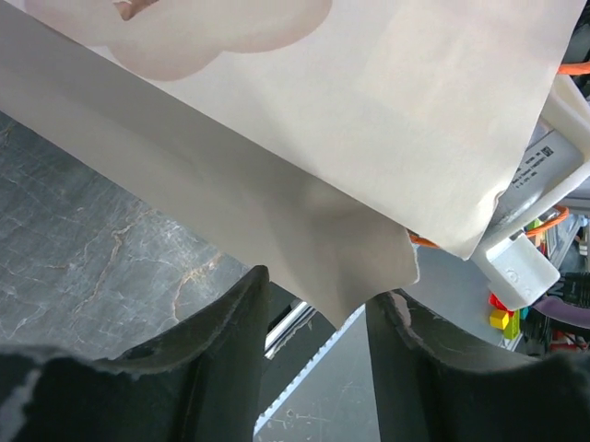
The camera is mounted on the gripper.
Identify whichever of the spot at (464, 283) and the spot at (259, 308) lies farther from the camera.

The spot at (464, 283)

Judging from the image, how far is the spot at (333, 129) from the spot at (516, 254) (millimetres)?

86 mm

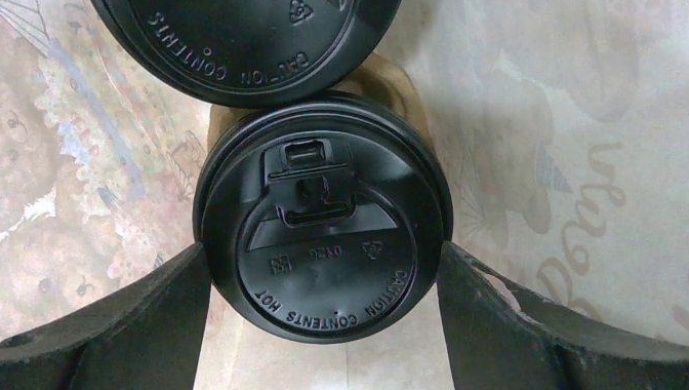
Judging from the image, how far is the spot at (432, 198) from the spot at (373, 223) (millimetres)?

20 mm

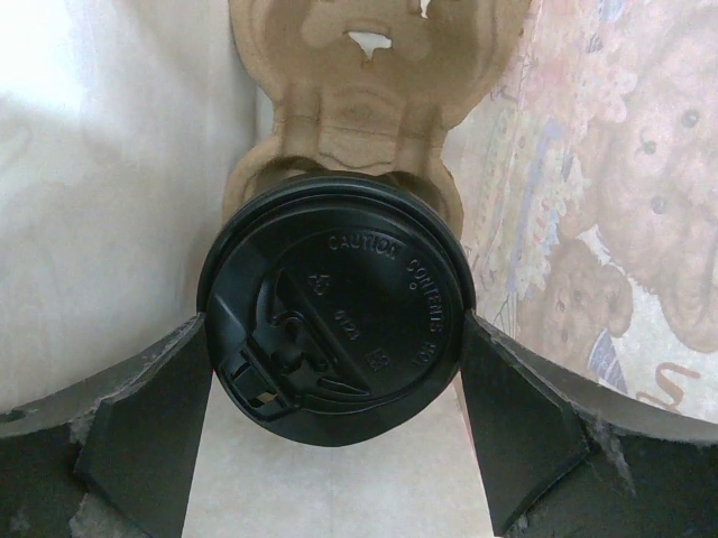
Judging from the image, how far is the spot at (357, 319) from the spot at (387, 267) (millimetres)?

18 mm

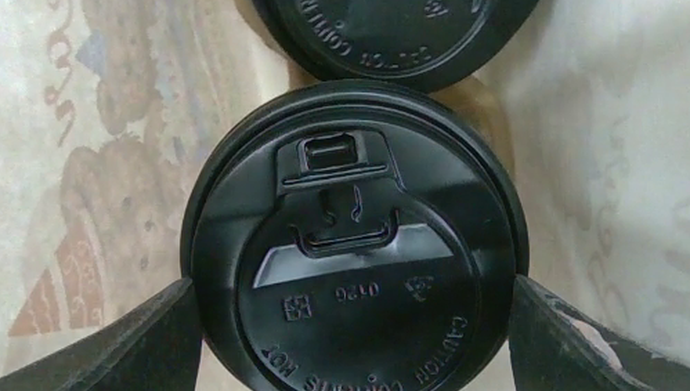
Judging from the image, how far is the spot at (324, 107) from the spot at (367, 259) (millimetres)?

37 mm

